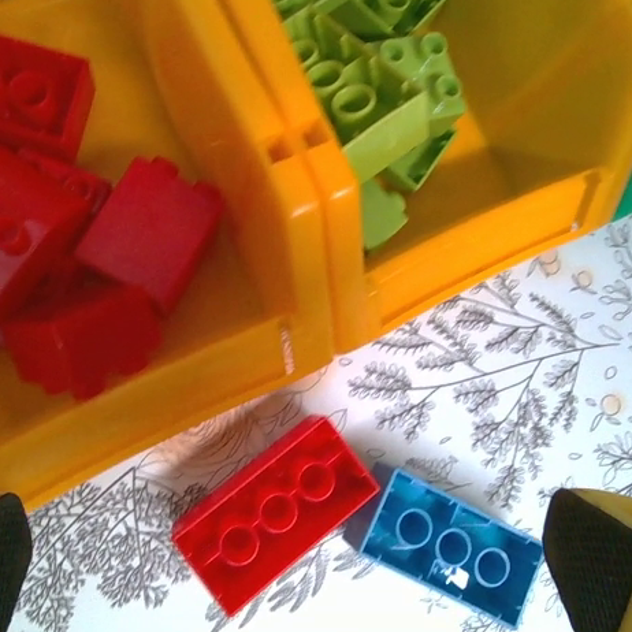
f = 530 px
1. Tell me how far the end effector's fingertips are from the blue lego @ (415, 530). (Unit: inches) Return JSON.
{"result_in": 4.2}
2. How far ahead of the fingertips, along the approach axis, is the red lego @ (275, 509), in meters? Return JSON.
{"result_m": 0.061}
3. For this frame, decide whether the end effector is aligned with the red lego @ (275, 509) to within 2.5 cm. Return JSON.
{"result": false}
